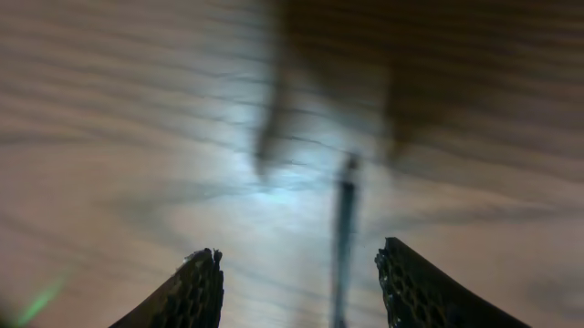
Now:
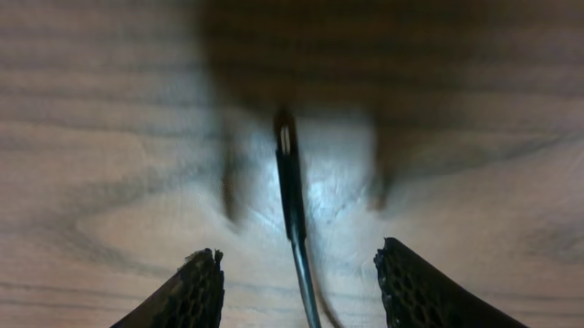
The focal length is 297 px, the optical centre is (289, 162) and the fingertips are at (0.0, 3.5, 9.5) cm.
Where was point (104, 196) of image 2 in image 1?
[182, 191]
